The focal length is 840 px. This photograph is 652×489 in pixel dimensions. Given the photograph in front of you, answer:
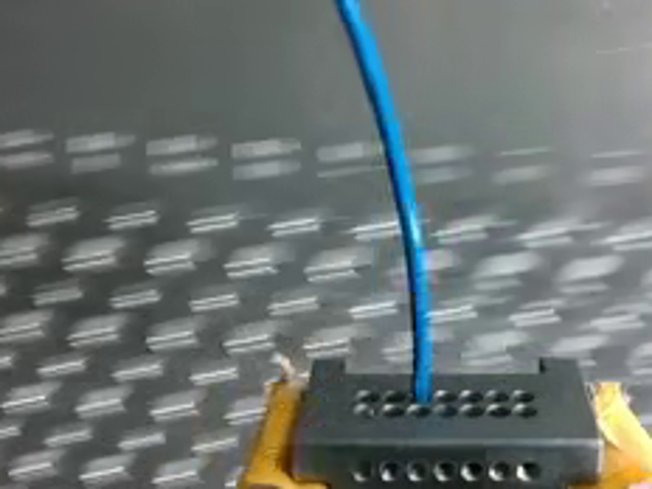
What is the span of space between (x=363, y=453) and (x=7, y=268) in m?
0.143

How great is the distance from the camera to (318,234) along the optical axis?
20.4 cm

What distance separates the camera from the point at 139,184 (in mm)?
209

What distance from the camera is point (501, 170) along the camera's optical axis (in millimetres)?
190

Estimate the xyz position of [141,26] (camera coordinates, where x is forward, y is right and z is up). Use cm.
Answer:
(19.8, -4.0, 4.8)

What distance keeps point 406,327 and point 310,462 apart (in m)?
0.099

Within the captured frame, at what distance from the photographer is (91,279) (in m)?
0.218

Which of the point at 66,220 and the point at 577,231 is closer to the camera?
the point at 577,231

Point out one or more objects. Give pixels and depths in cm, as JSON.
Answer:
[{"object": "grey block", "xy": [451, 445], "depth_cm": 10.6}]

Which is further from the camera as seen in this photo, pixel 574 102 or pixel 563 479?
pixel 574 102

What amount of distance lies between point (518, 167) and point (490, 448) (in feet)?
0.320

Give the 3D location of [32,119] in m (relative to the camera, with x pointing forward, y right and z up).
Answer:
(0.209, -0.067, 0.029)

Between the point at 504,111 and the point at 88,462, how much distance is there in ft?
0.471

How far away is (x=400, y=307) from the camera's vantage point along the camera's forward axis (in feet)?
0.672

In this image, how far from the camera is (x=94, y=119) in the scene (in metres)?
0.206

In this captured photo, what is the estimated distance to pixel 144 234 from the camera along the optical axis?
212 millimetres

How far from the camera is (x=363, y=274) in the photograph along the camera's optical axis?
0.204 metres
